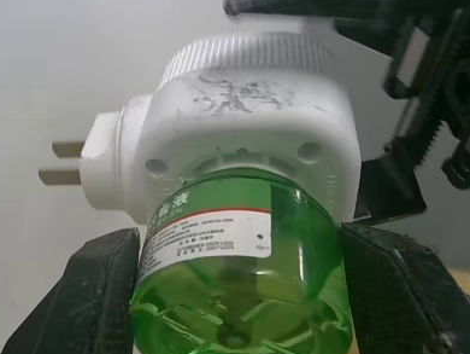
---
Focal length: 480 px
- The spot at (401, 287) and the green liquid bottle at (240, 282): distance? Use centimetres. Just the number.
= 2.5
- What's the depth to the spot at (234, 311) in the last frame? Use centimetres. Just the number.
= 8.1
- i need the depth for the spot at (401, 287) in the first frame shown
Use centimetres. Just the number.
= 7.1
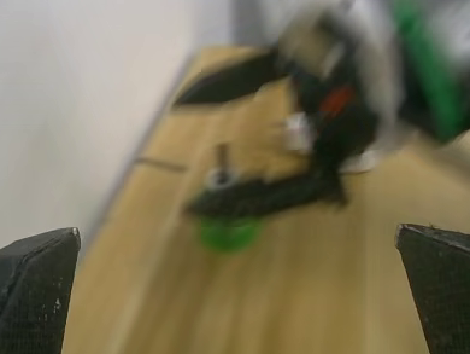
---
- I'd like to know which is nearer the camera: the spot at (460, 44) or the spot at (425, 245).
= spot at (425, 245)
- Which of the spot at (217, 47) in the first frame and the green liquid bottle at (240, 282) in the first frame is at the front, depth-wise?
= green liquid bottle at (240, 282) in the first frame
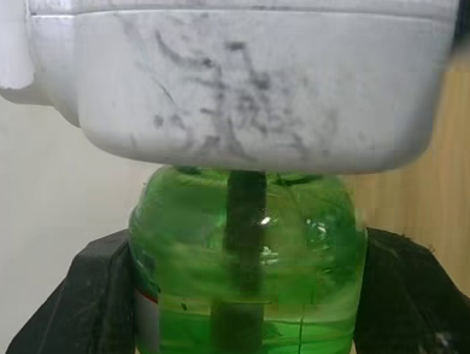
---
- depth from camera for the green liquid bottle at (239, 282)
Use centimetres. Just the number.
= 7.1
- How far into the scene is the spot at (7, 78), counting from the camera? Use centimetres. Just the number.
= 6.5
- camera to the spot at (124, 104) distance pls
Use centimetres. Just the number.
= 5.7
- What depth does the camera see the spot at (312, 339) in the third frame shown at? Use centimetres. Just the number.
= 7.5
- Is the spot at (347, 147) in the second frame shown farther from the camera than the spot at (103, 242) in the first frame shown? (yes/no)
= Yes.
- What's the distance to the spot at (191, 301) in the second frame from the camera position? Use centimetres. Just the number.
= 29.5
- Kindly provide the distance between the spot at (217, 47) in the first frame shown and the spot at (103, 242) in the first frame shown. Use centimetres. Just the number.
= 5.4
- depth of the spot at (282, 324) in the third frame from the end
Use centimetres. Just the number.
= 8.2
